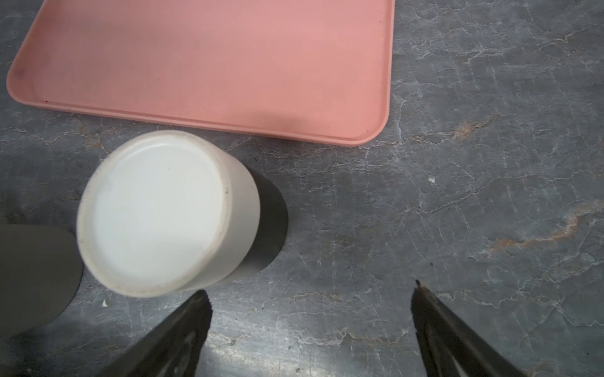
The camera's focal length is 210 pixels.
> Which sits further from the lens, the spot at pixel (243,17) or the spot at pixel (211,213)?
The spot at pixel (243,17) is more distant.
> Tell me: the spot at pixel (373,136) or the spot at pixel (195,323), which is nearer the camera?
the spot at pixel (195,323)
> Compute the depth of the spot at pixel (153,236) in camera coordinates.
Approximately 9.1 cm.
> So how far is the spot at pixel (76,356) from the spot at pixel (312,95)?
28.7 cm or so.
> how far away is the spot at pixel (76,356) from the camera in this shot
Looks like 17.1 cm.
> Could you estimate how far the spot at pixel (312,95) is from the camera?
Maybe 21.2 cm.
